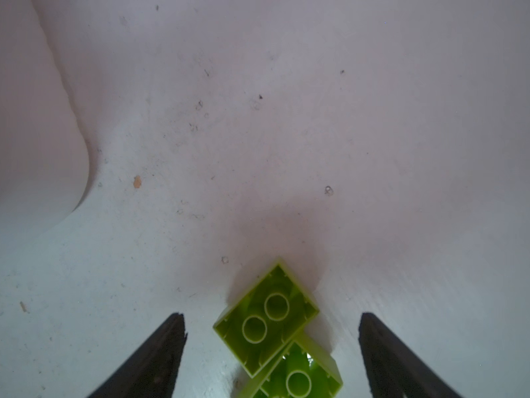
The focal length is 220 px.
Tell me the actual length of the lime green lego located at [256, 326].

0.048m

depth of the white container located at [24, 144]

0.102m

